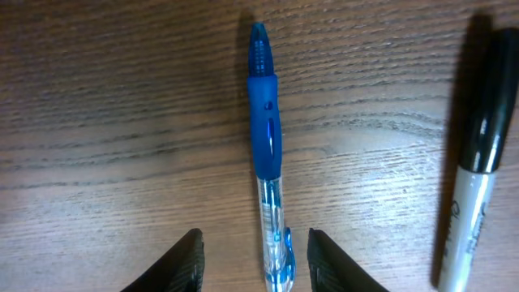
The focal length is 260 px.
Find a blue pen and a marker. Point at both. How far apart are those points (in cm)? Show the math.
Blue pen: at (265, 154), depth ≈ 10.4 cm
Marker: at (478, 162), depth ≈ 10.0 cm
Offset in the image plane ≈ 8.2 cm
Depth offset = 10.4 − 10.0 = 0.4 cm
Distance = √(offset in the image plane² + depth offset²) = √(8.2² + 0.4²) = 8.2 cm
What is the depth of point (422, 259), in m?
0.136
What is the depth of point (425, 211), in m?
0.123
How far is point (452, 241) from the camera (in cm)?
12.2
